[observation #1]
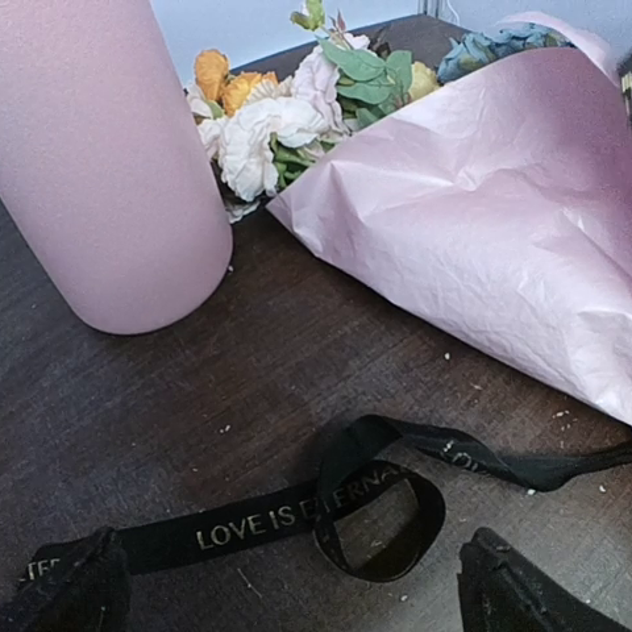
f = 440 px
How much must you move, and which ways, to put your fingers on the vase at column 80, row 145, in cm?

Looks like 8.9 centimetres left, 9.0 centimetres up and 11.4 centimetres forward.

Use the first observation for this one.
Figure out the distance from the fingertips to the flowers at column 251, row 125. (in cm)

roughly 24.3 centimetres

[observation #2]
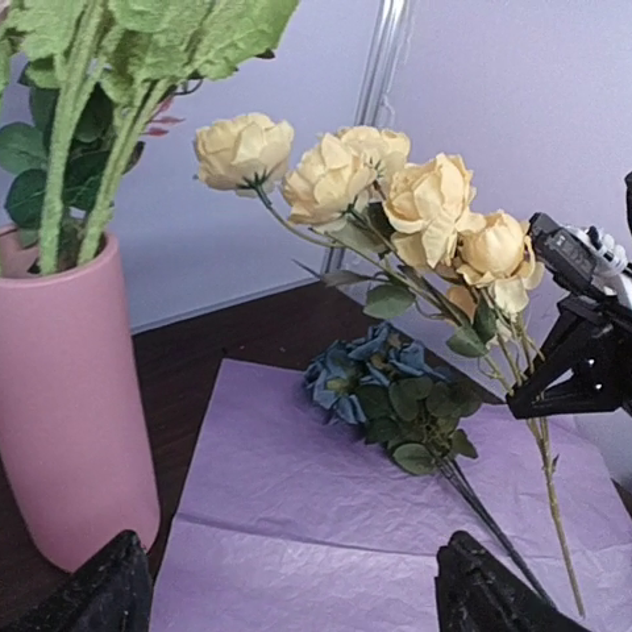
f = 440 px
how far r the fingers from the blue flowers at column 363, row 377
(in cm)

41.1 centimetres from the fingertips.

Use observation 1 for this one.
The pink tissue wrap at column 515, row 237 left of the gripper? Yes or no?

No.

